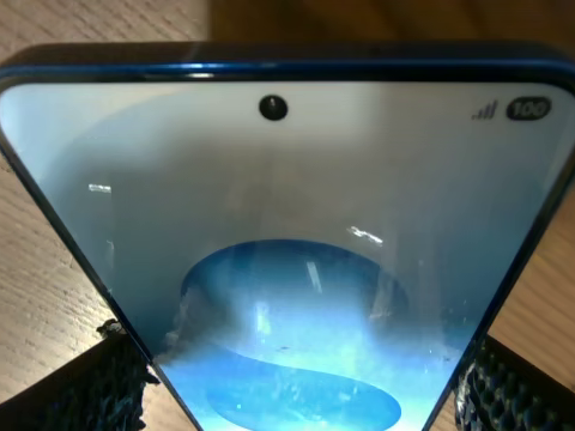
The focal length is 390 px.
What's the z-distance of the surface at 569,325 from the camera?
(A) 0.13 m
(B) 0.07 m
Answer:
(A) 0.13 m
the surface at 394,117 or the surface at 380,304 nearer to camera
(A) the surface at 380,304
(B) the surface at 394,117
Answer:
(B) the surface at 394,117
Which of the surface at 443,225 and the surface at 250,35 is at the greater distance from the camera?
(A) the surface at 250,35
(B) the surface at 443,225
Answer:
(A) the surface at 250,35
Any idea how far the surface at 380,304 is from the surface at 443,225?
(A) 0.07 m
(B) 0.04 m
(C) 0.02 m
(D) 0.01 m
Answer:
(C) 0.02 m
Camera-to-surface at 143,207 range?
(A) 0.12 m
(B) 0.39 m
(C) 0.21 m
(D) 0.07 m
Answer:
(D) 0.07 m
the depth at the surface at 319,24?
(A) 0.16 m
(B) 0.09 m
Answer:
(B) 0.09 m
